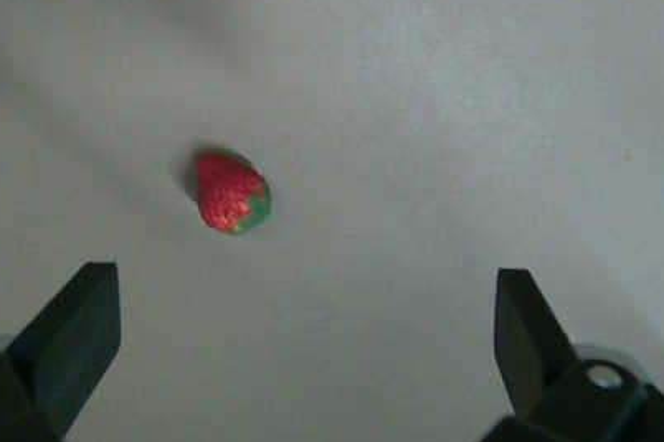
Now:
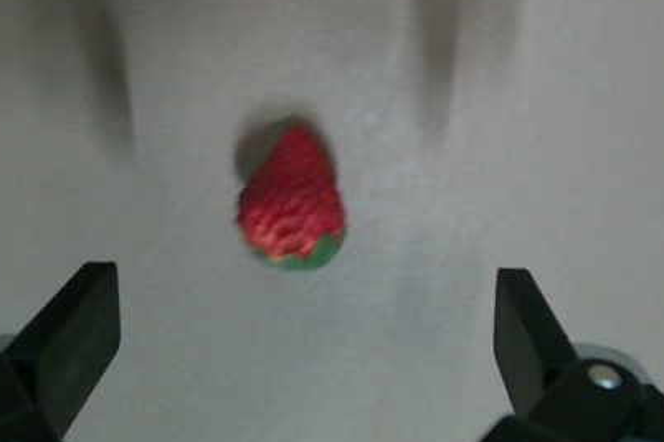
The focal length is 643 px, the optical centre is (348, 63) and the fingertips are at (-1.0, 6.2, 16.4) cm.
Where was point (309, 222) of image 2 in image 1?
[237, 194]
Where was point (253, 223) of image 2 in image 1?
[210, 214]
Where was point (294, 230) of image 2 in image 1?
[233, 203]
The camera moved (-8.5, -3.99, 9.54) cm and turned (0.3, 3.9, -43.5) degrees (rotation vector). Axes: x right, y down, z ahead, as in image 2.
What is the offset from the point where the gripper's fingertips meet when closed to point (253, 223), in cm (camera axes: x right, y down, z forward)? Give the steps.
In image 1: (210, 214)
Lens distortion: small
Corrected for the turn = (210, 214) rotated by (-0.3, -3.9, 43.5) degrees = (98, 65)
Disparity in y = 65 - 223 = -158 px
Pixels from centre = 65 - 63 = 2 px
Depth = (focal length * move down - pixels from centre * move ahead) / disparity = (643 * (-3.99) - 2 * 9.54) / (-158) = (-2565.57 - 19.08) / (-158) = -2584.65 / (-158) = 16.4 cm
Right of the camera = (x - centre x) * depth / focal length = (253 - 348) * 16.4 / 643 = -2.4 cm
Down from the camera = (y - centre y) * depth / focal length = (223 - 63) * 16.4 / 643 = 4.1 cm
Offset = (right, down, depth) - fingertips = (-2.4, 4.1, 16.4) - (-1.0, 6.2, 16.4) = (-1.4, -2.1, 0.0) cm
Between the fingers? no
